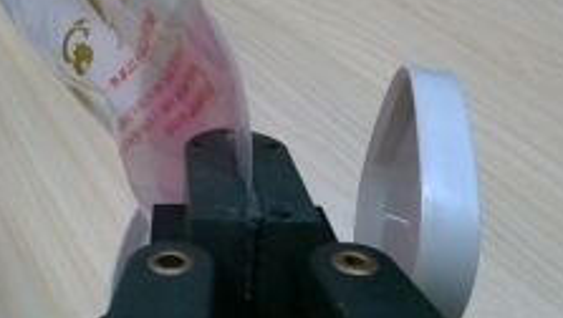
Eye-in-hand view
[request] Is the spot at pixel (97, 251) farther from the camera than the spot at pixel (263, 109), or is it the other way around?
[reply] The spot at pixel (263, 109), it's more distant.
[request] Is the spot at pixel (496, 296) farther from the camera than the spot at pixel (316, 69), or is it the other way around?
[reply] The spot at pixel (316, 69), it's more distant.
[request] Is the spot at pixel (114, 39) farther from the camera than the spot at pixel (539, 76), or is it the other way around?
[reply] The spot at pixel (539, 76), it's more distant.
